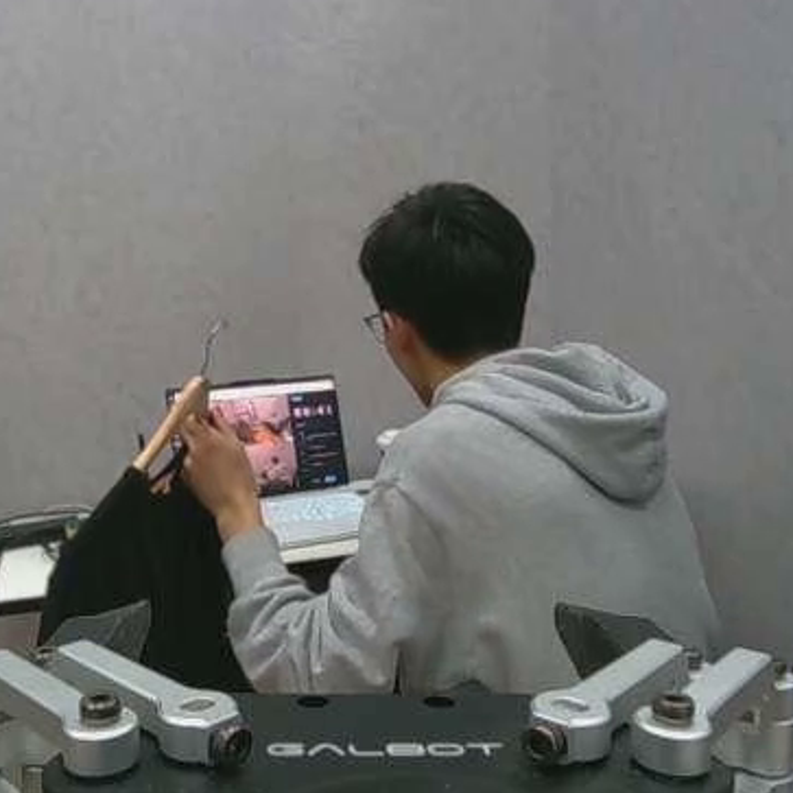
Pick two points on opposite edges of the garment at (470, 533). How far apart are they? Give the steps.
Physical size: about 49.1 cm
Opposite edges: (235, 588), (673, 486)
Size in pixels = sqrt((673 - 235)^2 + (588 - 486)^2) = 450 px
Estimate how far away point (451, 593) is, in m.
0.836
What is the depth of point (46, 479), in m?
1.749
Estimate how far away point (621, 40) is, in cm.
167.2
